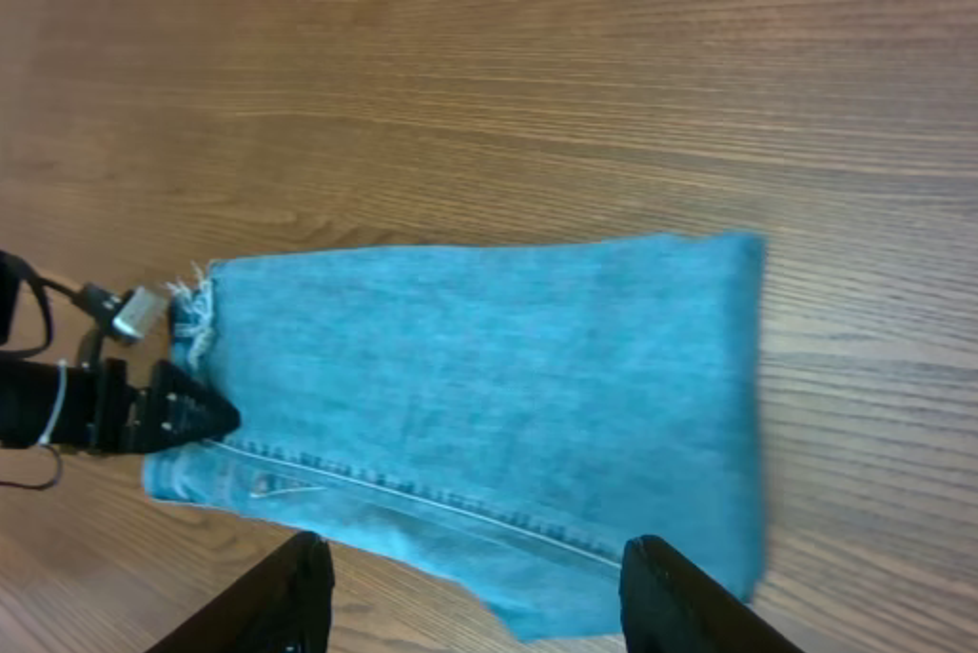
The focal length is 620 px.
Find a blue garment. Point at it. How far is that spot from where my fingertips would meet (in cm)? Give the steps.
Where the fingertips would meet: pixel (472, 567), depth ≈ 9.5 cm
Blue garment: pixel (489, 396), depth ≈ 44.1 cm
Ahead = object depth - fingertip depth = 44.1 - 9.5 = 34.6 cm
Right of the fingertips ≈ 1.2 cm
Down from the fingertips ≈ 0.6 cm
Distance = √(ahead² + right² + down²) = √(34.6² + 1.2² + 0.6²) = 34.6 cm
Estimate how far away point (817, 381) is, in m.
0.37
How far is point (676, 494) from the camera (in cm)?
38.6
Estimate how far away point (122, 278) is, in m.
0.63
